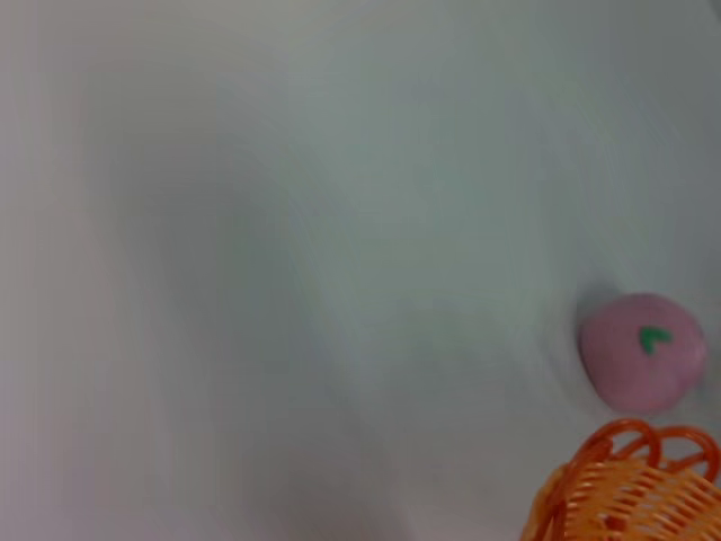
the camera and the point at (299, 333) more than 0.1 metres apart? Write 1 for yes and 0 for no.
Answer: 1
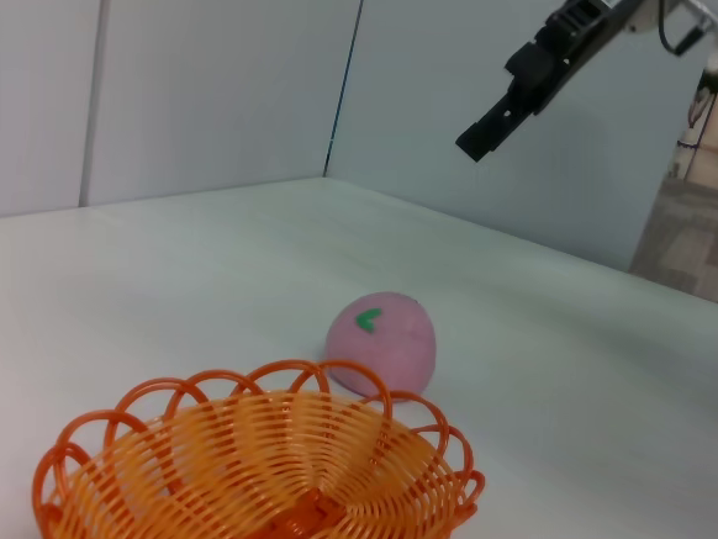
the camera and the point at (5, 510) more than 0.17 metres apart? Write 1 for yes and 0 for no.
Answer: 1
